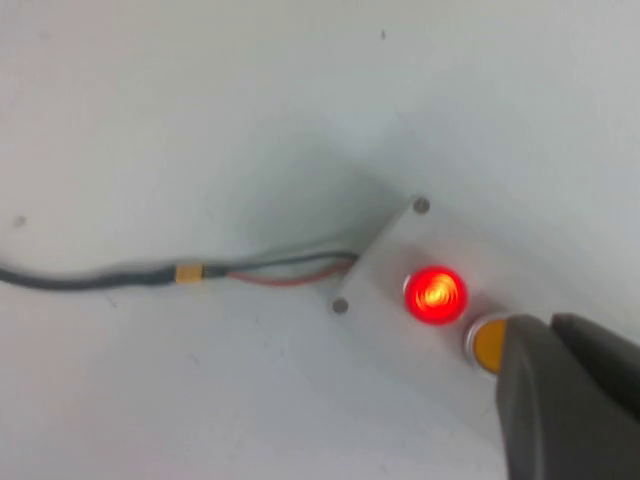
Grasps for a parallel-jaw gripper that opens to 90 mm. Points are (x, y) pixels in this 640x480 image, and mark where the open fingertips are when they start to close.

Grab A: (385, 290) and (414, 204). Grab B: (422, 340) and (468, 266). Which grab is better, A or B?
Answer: B

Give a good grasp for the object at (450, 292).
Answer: [[411, 247], [459, 346]]

